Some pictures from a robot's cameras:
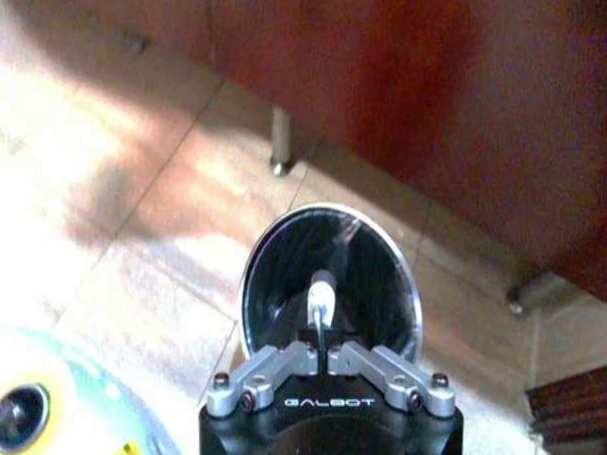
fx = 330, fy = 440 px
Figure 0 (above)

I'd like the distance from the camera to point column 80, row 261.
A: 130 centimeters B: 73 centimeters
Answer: B
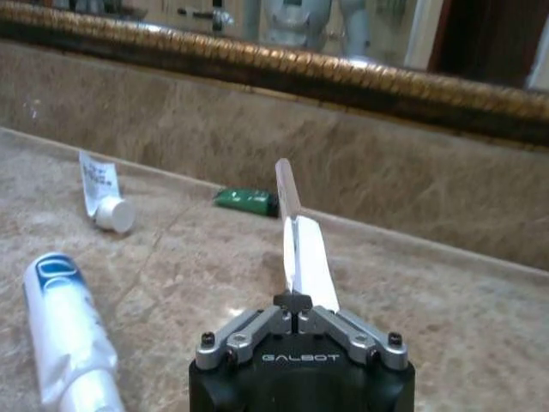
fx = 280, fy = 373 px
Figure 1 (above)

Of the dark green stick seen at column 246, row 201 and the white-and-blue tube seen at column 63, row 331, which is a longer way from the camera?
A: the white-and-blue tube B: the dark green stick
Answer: B
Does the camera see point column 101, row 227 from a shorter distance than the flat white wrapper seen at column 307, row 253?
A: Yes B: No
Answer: B
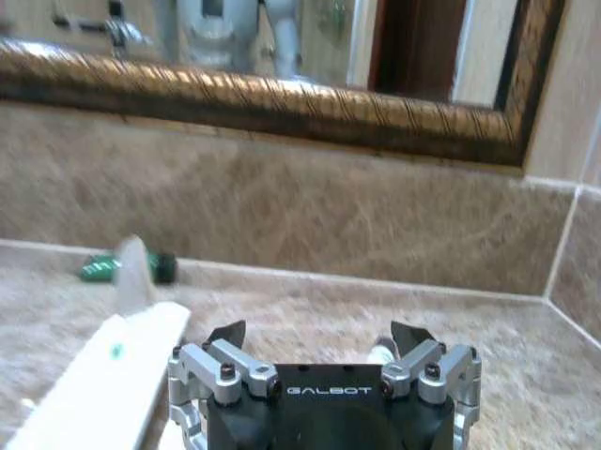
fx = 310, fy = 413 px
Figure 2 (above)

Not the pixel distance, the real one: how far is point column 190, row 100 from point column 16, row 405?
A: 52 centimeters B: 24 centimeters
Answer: B
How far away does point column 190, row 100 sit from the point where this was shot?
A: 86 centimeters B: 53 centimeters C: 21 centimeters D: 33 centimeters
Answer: D
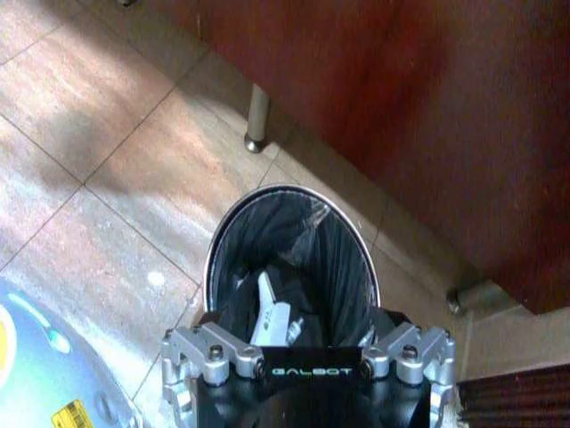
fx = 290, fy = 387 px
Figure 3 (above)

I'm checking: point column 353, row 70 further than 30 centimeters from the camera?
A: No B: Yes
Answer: B
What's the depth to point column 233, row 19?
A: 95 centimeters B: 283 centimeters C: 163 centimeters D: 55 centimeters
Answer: D
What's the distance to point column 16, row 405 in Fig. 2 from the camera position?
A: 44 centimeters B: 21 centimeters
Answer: B
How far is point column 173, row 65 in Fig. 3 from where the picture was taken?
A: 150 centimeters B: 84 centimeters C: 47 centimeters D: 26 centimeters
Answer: B
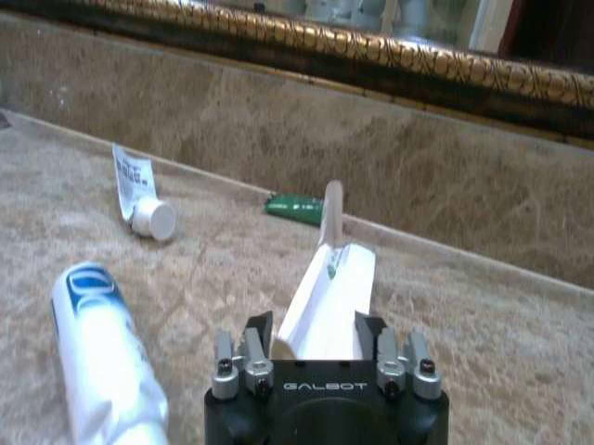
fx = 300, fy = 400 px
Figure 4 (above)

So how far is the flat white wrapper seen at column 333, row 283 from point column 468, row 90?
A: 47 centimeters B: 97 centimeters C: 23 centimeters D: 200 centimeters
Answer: C
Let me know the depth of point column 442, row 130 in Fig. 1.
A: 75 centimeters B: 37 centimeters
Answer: B
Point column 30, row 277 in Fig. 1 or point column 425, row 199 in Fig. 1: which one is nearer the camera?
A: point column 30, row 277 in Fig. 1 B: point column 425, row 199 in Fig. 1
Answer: A
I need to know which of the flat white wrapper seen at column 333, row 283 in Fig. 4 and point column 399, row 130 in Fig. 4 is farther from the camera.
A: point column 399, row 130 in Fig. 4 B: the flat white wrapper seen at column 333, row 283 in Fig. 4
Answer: A
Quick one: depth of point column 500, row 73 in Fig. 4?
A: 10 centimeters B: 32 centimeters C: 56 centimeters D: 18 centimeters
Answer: B
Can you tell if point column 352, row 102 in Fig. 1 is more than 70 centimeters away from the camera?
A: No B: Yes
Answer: A
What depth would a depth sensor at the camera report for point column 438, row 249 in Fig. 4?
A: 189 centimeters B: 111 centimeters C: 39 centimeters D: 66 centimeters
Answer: C
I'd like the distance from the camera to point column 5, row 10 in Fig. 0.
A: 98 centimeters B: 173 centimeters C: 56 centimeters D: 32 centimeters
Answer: A
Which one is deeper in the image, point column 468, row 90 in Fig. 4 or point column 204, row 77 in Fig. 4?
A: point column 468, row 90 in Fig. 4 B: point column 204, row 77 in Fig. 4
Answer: B
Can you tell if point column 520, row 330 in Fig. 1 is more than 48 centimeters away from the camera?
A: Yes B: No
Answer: B
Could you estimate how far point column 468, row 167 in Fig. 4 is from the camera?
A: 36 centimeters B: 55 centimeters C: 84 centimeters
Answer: A
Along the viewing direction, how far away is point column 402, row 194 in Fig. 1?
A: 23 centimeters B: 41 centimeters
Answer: B
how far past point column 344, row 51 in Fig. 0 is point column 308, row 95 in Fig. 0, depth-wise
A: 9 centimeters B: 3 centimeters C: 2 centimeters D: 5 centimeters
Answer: A
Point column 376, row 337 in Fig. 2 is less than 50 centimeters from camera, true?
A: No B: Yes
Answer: B
